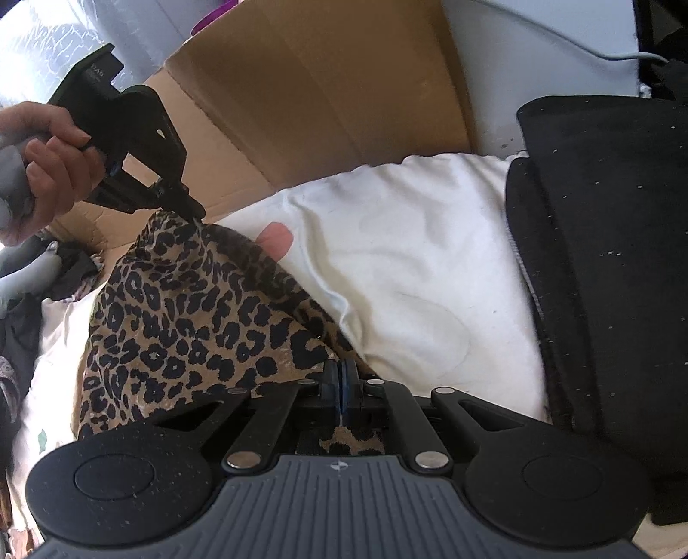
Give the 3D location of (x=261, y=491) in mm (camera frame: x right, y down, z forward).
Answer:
(-14, 35, 45)

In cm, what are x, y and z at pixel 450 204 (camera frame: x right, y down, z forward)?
(8.3, -6.4, 22.1)

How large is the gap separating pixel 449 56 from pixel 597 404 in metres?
0.275

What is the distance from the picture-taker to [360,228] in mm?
249

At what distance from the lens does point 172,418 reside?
0.066 meters

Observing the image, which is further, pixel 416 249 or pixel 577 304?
pixel 416 249

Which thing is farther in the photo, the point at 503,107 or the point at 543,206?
the point at 503,107

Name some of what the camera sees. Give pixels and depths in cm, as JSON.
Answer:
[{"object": "black garment", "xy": [601, 258], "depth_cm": 12.7}, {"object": "white sheet", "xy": [409, 258], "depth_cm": 21.2}]

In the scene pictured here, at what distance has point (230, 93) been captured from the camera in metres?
0.258

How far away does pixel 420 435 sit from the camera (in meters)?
0.063

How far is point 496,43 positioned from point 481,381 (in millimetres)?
275

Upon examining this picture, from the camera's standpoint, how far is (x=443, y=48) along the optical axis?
196mm

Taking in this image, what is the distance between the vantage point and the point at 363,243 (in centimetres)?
23.9

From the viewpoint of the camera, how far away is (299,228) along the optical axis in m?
0.283

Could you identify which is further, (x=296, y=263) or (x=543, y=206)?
(x=296, y=263)

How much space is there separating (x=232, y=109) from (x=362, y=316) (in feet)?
0.836

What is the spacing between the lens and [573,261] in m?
0.142

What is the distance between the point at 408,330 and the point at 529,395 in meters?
0.080
